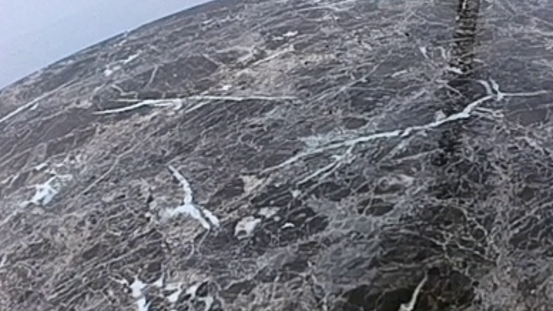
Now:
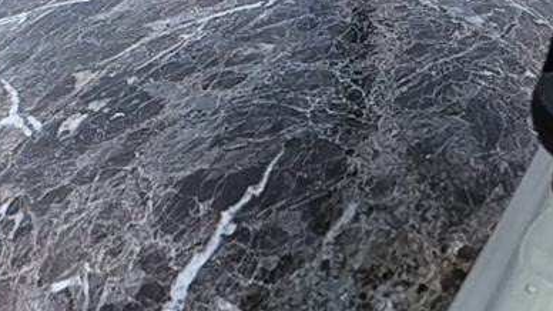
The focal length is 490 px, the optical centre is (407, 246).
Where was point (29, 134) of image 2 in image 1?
[207, 227]
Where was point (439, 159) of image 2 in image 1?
[540, 294]
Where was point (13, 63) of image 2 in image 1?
[178, 151]
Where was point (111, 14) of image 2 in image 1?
[266, 121]
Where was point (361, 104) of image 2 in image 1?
[483, 242]
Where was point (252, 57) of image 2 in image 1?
[396, 188]
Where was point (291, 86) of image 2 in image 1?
[429, 220]
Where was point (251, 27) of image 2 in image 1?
[392, 157]
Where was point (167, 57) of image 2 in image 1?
[324, 176]
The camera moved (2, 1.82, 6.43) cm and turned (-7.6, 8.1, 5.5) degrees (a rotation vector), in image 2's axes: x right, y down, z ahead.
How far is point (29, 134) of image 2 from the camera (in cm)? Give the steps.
Same point in image 1: (207, 227)
Lens distortion: too large to triangulate
Depth by eye ~ 16.4 cm
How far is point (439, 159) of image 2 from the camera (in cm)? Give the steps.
Same point in image 1: (540, 294)
Lens distortion: small
With the camera's turn undone = (540, 294) rotated by (7.6, -8.1, -5.5) degrees = (468, 219)
Parallax in y = 219 - 159 = 60 px
Pixels from centre = 219 - 246 = -27 px
Depth = (focal length * move down - pixels from centre * move ahead) / parallax = (490 * 1.82 - (-27) * 6.43) / 60 = (891.8 - (-173.61)) / 60 = 1065.41 / 60 = 17.8 cm
